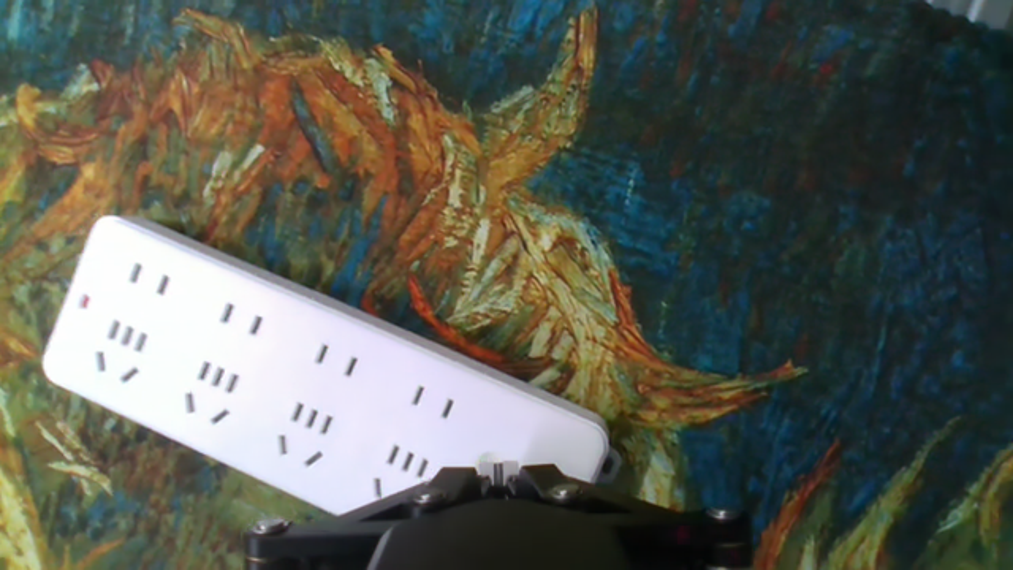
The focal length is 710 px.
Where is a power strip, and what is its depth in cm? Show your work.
Position in the image: (333, 404)
Endpoints: (285, 490), (361, 313)
Size in pixels = √((361 − 285)² + (490 − 313)²) = 193 px
Real size ≈ 7.6 cm
Depth = focal length × real size / size in pixels = 710 × 7.6 / 193 = 28.0 cm
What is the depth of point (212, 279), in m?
0.288
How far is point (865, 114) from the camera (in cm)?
28.9
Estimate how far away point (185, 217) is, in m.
0.319
